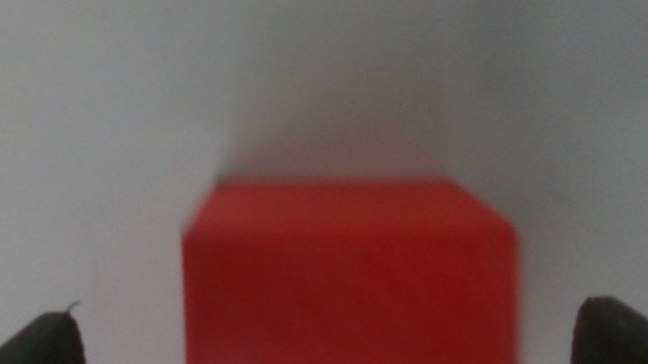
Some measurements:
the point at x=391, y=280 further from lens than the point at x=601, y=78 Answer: nope
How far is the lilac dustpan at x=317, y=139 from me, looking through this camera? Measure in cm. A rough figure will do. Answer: I'd need a view that shows the lilac dustpan, and this one doesn't.
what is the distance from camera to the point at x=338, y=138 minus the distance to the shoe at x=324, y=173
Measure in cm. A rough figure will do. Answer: This image doesn't seem to have a shoe in it.
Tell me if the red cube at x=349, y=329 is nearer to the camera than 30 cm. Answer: yep
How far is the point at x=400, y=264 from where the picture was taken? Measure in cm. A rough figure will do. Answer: The range from the camera to the point at x=400, y=264 is 12 cm.
